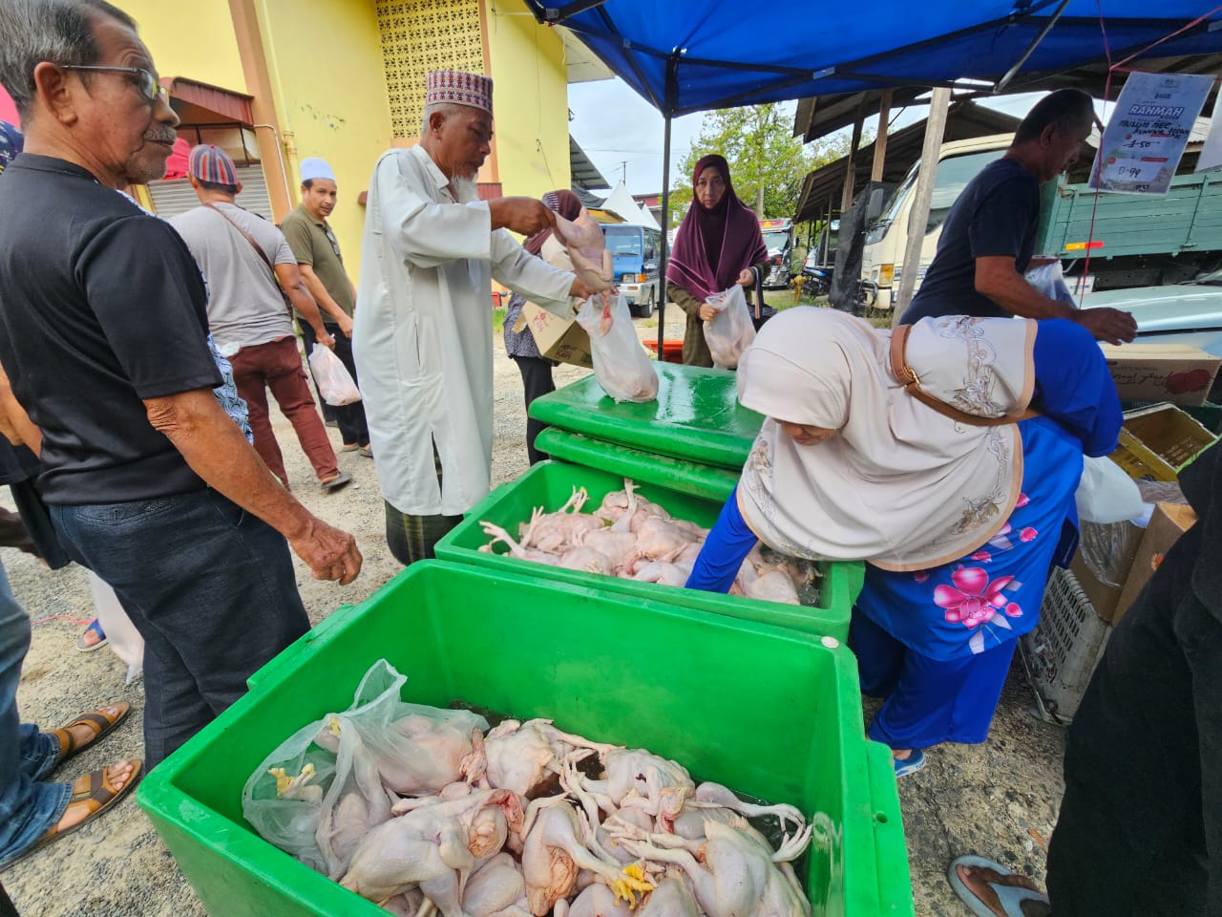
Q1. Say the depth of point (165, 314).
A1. 98.3 cm from the camera.

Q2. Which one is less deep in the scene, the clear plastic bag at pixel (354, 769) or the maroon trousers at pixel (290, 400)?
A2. The clear plastic bag is closer to the camera.

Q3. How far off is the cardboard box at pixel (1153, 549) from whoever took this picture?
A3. 148.4 cm.

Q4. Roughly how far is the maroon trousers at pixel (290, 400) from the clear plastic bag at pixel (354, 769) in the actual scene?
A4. It's about 228.9 cm.

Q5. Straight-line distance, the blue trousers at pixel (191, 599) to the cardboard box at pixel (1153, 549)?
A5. Close to 200.9 cm.

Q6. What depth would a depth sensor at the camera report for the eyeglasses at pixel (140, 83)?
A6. 101.4 cm.

